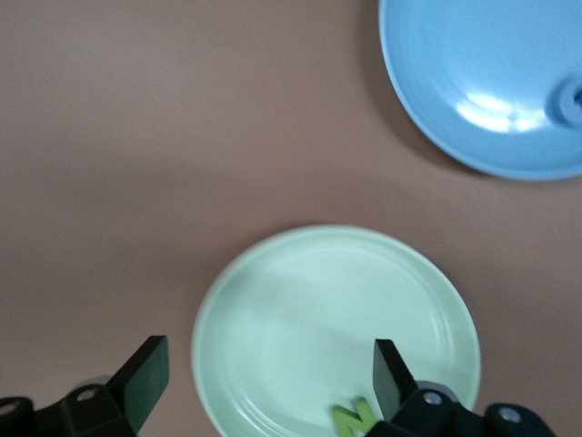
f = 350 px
Input: How far back from the lens is pixel (360,259)? In centimetres, please. Answer in a sentence.
Output: It's roughly 24.9 centimeters from the lens.
Input: How far does the green letter at (355,421) lie from the point of view of this shot? In centimetres, please. Tell me briefly.
Output: 26.4 centimeters.
Input: Estimate the distance between the camera and pixel (99,360). In centimetres, please. Answer in a sentence.
Output: Its depth is about 28.6 centimeters.
Input: Straight-line distance, pixel (347,385) to the green letter at (355,421)? In centimetres, please. Answer in a sentence.
Output: I'd say 2.6 centimeters.
Input: How far back from the lens is pixel (530,350)? In centimetres, please. Tell me briefly.
Output: About 25.7 centimeters from the camera.
Input: camera to pixel (360,265) distance pls
In centimetres, please. Tell me briefly.
Output: Roughly 25.1 centimeters from the viewpoint.
Input: Tell me the distance from the viewpoint to pixel (347,385). In centimetres, please. Answer in a sentence.
Output: I'd say 26.7 centimeters.
Input: More than 50 centimeters between the camera and pixel (280,76)? Return a boolean.
Output: False
